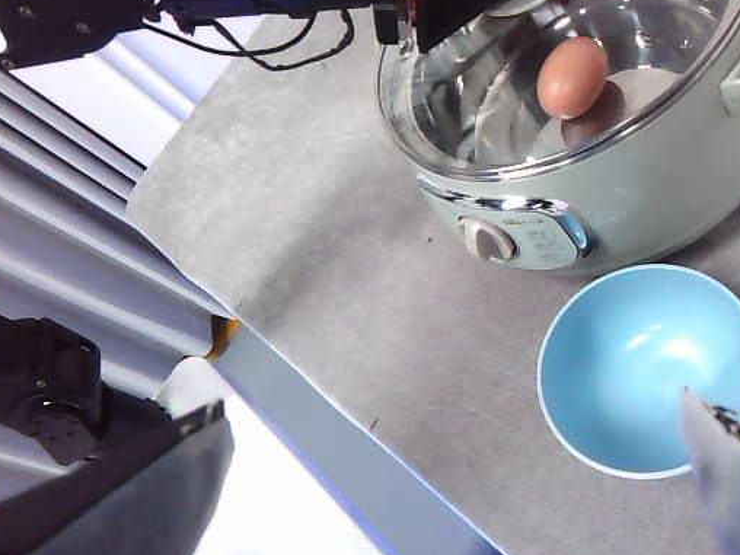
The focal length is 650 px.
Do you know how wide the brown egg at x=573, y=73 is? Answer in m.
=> 0.041 m.
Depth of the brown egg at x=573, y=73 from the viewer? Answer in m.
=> 0.427 m.
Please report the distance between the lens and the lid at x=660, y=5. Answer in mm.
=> 447 mm.
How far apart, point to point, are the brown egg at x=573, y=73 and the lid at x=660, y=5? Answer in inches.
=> 3.3 in.
